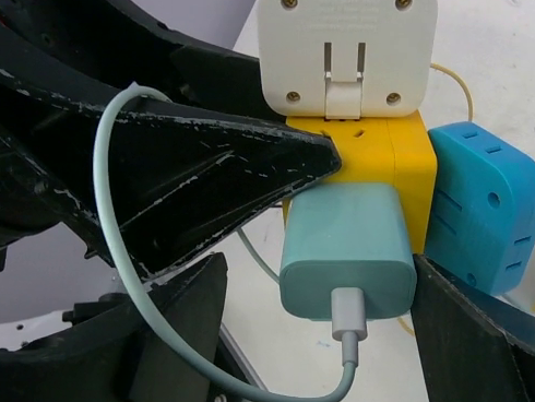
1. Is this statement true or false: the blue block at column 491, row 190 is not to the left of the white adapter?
True
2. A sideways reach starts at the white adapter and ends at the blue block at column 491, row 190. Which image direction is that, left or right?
Right
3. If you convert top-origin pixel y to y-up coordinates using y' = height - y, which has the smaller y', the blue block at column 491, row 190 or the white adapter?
The blue block
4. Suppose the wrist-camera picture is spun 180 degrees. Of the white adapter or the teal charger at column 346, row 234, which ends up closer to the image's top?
The teal charger
